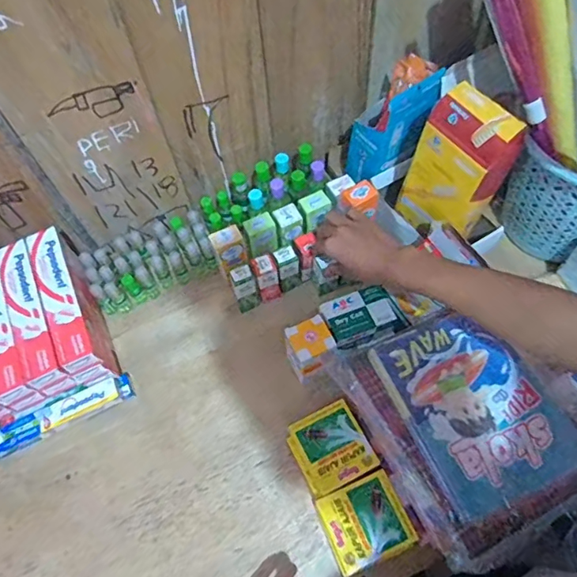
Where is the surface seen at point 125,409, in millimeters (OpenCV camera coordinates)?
(-242, 178, 712)

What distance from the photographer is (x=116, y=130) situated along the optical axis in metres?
0.675

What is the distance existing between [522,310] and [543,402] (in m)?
0.165

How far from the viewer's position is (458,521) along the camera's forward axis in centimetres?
53.4

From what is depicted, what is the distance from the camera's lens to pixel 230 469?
2.203 feet

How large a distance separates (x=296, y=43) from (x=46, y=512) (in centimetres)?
75.6

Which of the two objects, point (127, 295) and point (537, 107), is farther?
point (127, 295)

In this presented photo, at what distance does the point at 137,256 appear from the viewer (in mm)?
782

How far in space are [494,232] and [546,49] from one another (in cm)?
25.4

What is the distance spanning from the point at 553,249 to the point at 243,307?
0.485 m

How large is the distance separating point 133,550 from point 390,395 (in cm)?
38.9

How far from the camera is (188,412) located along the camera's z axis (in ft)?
2.321

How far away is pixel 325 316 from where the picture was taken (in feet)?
2.191

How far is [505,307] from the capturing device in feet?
1.609

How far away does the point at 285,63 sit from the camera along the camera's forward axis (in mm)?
730

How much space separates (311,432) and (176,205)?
446mm

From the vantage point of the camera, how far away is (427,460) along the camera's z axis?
0.558 m

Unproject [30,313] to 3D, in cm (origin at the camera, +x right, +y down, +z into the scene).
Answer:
(-34.8, 3.3, 63.8)

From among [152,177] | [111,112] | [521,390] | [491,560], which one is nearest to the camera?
[491,560]

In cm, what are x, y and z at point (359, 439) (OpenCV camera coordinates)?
(9.1, 19.5, 63.9)

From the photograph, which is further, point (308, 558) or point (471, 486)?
point (308, 558)

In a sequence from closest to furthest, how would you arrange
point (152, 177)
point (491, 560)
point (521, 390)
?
point (491, 560) → point (521, 390) → point (152, 177)

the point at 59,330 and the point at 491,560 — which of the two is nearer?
the point at 491,560
